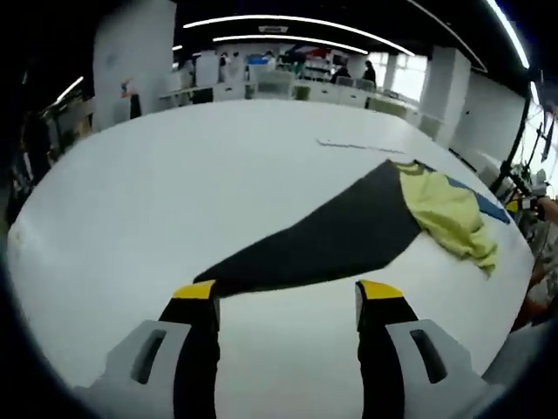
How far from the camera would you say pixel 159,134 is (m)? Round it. ~0.49 m.
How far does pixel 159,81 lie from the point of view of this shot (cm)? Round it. ~169 cm.
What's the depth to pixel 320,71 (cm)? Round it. ~446 cm.
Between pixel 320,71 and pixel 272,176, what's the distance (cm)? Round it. ~584 cm.
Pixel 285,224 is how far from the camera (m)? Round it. ~0.24 m.
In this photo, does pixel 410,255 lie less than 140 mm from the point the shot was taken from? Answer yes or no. No.
